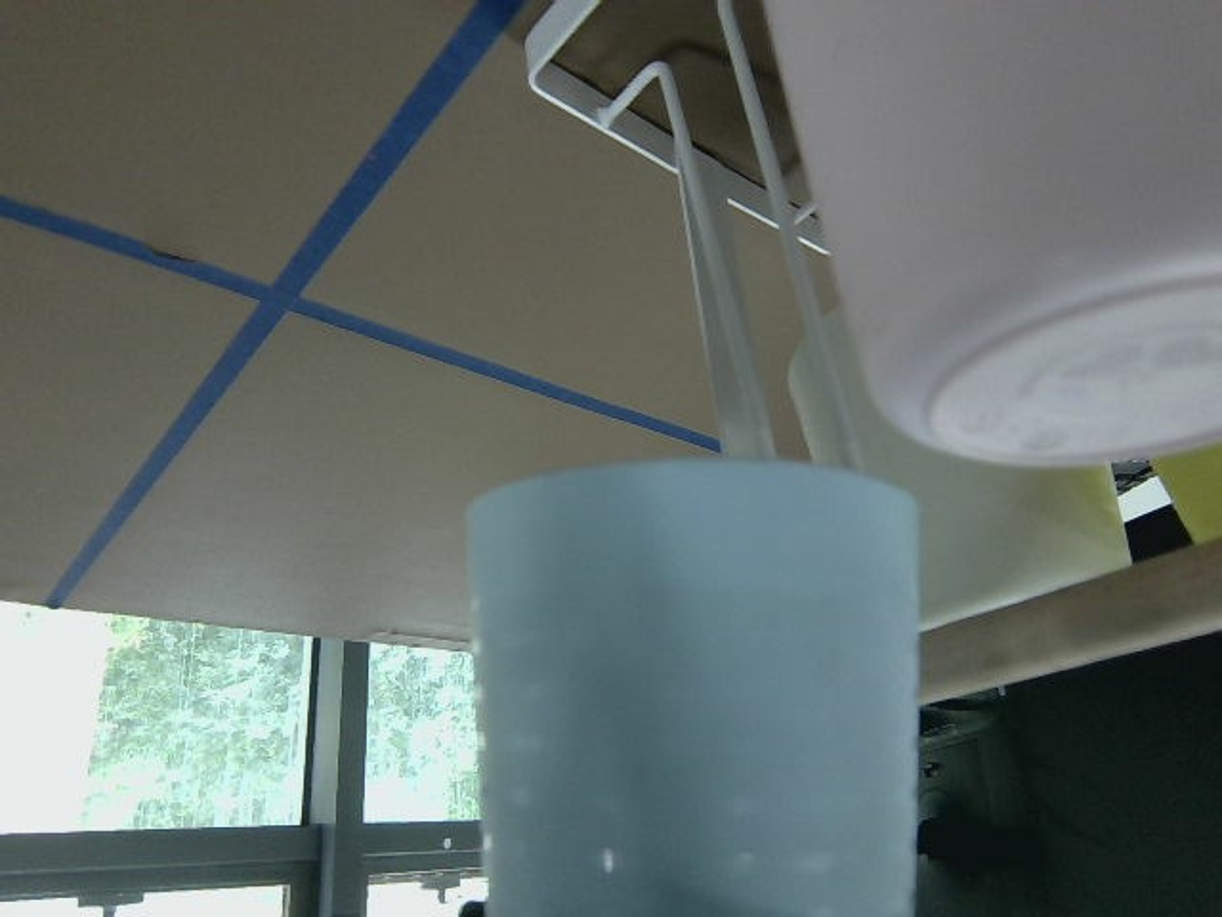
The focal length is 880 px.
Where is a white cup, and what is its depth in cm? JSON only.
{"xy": [697, 625], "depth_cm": 9.2}
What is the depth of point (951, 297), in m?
0.089
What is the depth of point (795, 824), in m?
0.092
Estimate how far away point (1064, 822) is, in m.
0.542
